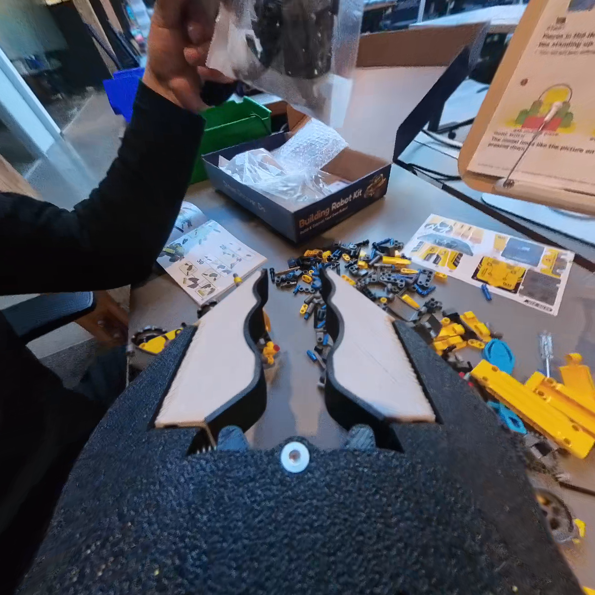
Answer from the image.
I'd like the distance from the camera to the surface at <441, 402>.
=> approximately 67 mm
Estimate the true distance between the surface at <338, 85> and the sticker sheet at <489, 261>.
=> approximately 299 mm
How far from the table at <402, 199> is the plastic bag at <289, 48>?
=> approximately 345 mm
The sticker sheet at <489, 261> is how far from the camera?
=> approximately 349 mm
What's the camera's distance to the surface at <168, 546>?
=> approximately 40 mm
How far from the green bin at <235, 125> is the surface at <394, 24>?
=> approximately 3657 mm
